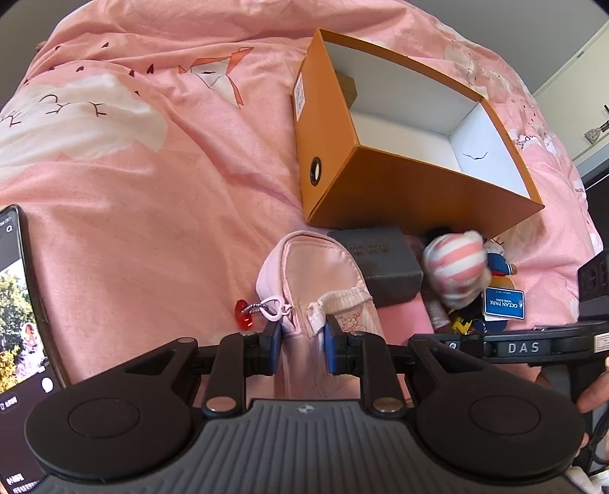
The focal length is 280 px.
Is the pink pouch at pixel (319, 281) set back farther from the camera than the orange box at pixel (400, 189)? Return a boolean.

False

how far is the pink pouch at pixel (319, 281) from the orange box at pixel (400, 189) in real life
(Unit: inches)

4.8 in

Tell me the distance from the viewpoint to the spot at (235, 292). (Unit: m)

0.218 m

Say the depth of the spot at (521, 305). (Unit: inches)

10.3 in

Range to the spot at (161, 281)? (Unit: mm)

140 mm

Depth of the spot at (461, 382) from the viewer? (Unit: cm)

6.2 cm

